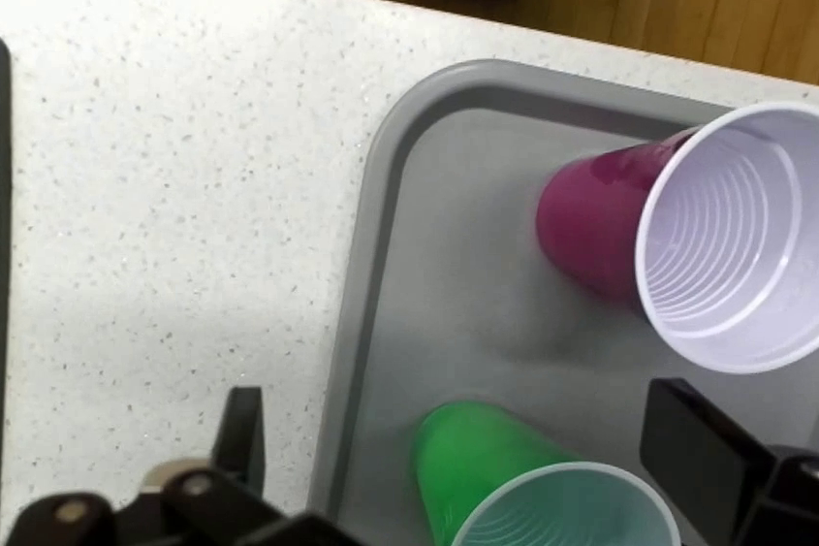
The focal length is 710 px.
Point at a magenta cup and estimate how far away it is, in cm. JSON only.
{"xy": [713, 224], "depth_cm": 31.1}
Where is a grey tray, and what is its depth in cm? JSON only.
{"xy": [467, 321], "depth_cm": 35.9}
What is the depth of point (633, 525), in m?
0.28
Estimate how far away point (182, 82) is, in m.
0.32
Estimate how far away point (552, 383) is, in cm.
37.4
